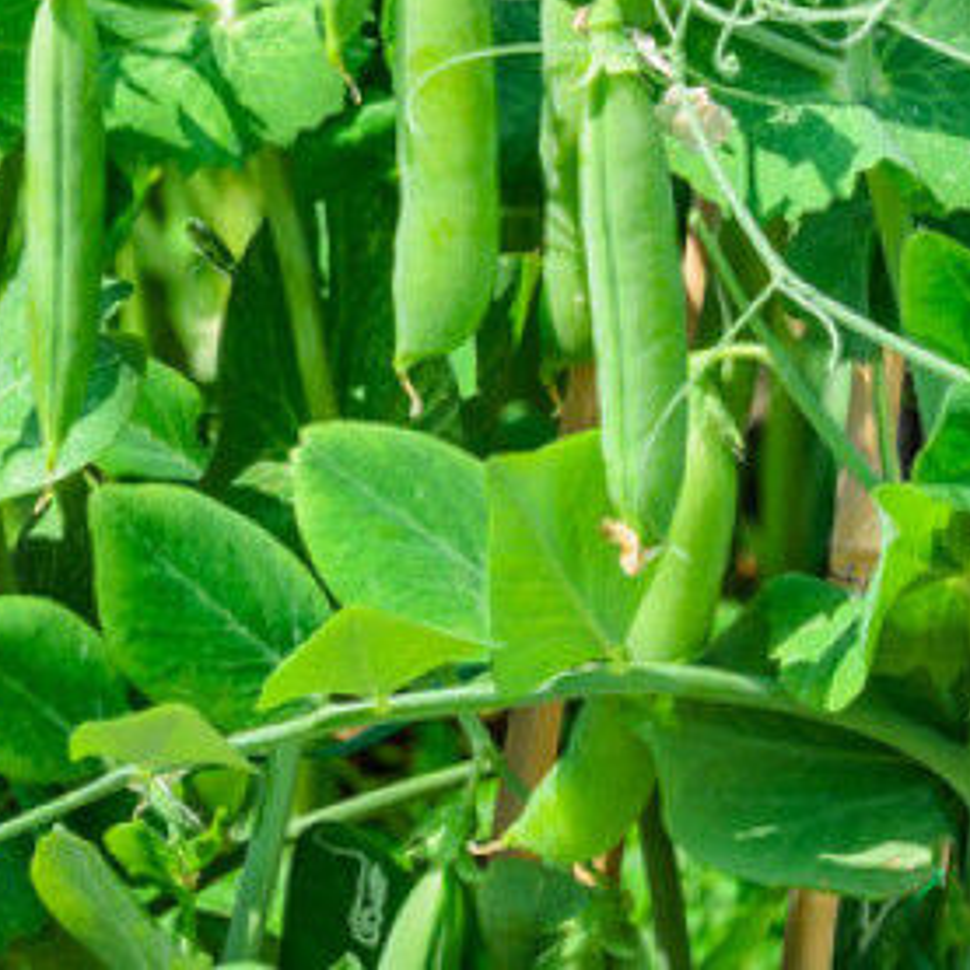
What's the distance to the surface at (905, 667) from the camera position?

666 millimetres

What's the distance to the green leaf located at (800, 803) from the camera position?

668 millimetres

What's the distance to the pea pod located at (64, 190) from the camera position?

652 millimetres

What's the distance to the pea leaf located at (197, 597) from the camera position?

676 millimetres

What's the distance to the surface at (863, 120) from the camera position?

640 millimetres

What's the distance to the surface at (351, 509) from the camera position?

652 millimetres

